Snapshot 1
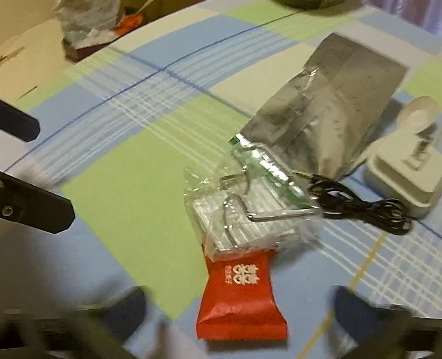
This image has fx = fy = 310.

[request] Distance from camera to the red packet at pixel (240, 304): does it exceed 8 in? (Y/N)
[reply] N.
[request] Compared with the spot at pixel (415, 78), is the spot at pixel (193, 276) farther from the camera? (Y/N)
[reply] N.
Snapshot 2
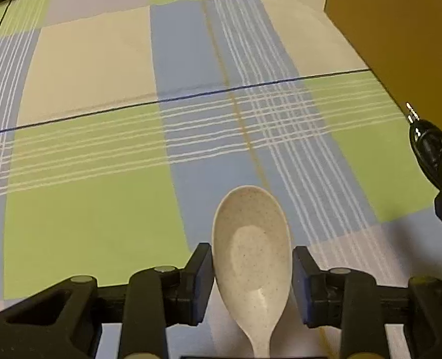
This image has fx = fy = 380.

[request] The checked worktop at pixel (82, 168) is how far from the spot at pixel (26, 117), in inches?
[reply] 3.8 in.
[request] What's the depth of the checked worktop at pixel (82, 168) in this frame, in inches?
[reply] 12.2 in.
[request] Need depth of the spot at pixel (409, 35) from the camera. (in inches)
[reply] 11.8 in.
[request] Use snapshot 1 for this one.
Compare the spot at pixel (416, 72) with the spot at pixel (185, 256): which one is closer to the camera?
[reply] The spot at pixel (185, 256).
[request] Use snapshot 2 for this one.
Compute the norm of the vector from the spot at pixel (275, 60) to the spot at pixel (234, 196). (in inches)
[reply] 10.7 in.
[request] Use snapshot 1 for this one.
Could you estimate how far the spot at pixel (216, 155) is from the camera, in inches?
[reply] 10.1 in.
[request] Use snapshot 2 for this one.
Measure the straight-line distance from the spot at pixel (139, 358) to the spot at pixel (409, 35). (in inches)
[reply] 13.4 in.
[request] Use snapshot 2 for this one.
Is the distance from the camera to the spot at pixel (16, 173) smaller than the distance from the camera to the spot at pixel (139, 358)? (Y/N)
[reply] N.
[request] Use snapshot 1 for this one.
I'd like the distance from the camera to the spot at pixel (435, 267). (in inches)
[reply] 7.3 in.
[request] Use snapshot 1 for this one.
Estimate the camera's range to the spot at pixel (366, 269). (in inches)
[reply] 7.4 in.
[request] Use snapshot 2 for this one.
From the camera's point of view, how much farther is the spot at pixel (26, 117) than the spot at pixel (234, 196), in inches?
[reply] 7.2 in.
